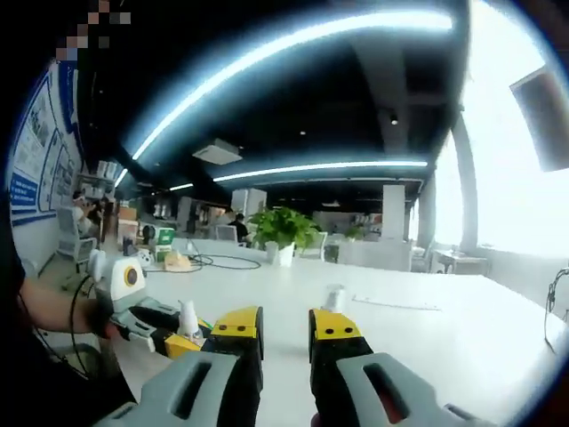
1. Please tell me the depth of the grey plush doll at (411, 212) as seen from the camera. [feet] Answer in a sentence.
This photo doesn't show any grey plush doll.
